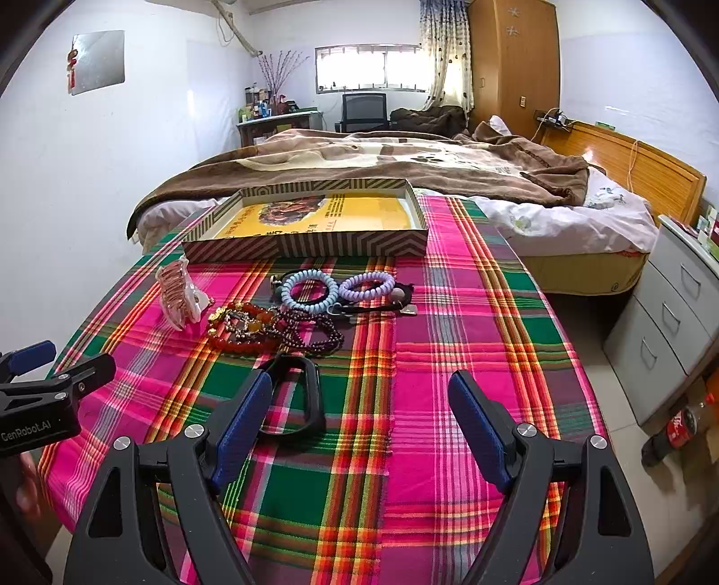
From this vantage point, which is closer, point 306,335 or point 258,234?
point 306,335

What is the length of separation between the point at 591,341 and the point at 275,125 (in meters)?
2.86

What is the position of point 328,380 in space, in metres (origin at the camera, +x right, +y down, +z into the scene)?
(-0.021, 0.056, 0.195)

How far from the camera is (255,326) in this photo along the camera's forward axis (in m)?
0.21

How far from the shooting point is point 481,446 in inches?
2.95

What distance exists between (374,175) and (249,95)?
2.39m

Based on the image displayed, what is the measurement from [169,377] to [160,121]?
6.135 ft

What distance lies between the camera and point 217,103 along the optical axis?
1649 millimetres

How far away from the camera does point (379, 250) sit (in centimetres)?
31.7

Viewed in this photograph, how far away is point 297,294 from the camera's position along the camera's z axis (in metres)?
0.28

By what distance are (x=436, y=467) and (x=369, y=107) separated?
9.328ft

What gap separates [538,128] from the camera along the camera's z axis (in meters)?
1.45

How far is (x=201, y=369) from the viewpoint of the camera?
0.20 meters

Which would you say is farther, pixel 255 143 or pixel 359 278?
pixel 255 143

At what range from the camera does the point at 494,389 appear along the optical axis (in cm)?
17.9

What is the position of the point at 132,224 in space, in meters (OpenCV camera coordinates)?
(-0.777, -0.267, 0.692)

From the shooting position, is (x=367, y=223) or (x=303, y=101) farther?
(x=303, y=101)

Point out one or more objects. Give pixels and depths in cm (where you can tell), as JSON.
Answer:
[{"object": "shallow striped box", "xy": [311, 245], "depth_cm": 31.5}, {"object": "black wristband", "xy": [296, 396], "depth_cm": 18.4}, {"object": "metal tag", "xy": [410, 310], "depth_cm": 24.7}, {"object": "brown blanket", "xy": [381, 157]}, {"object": "blue spiral hair tie", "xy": [311, 290]}, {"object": "plaid-covered table", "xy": [450, 360], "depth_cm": 20.3}]
